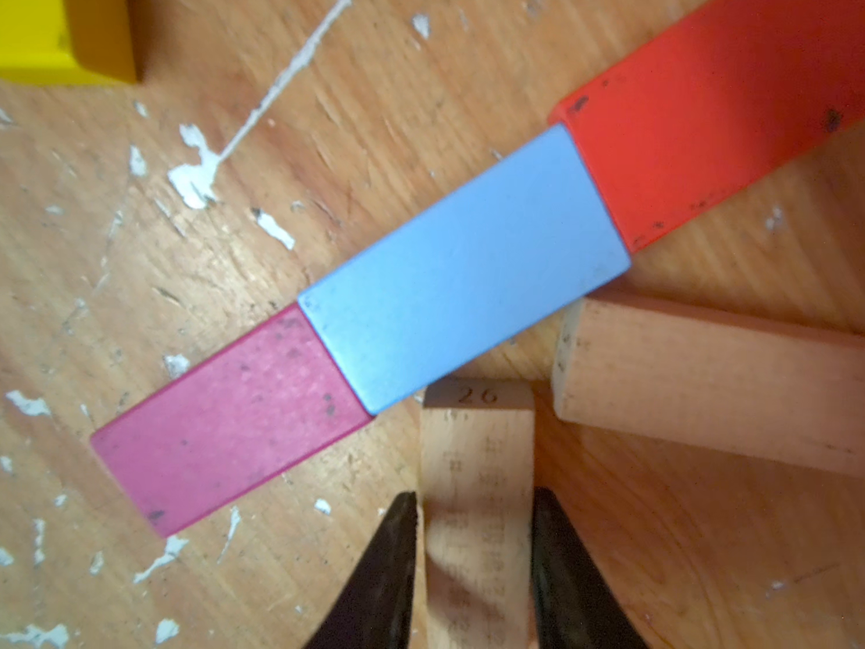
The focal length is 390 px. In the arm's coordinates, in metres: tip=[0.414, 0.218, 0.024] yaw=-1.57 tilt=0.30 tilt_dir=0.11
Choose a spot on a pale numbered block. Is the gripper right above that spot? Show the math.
Pale numbered block: at (479, 446)
Where the gripper would land: (476, 514)
Offset right in the image ≈ 0.000 m
Offset up in the image ≈ 0.022 m
Image right, in the arm's axes = (cos(yaw), sin(yaw)) = (cos(-1.57), sin(-1.57)) = (0.001, -1.000)
Image up, in the arm's axes = (-sin(yaw), cos(yaw)) = (1.000, 0.001)
Move = offset right * image right + offset up * image up = 0.000 * (0.001, -1.000) + 0.022 * (1.000, 0.001) = (0.022, 0.000) m
New position = tip + move = (0.414, 0.218) + (0.022, 0.000) = (0.436, 0.218) m
Length of the move = sqrt(0.022^2 + 0.000^2) = 0.022 m
Lined up (within 0.02 m)? 0.022 >= 0.02, so no
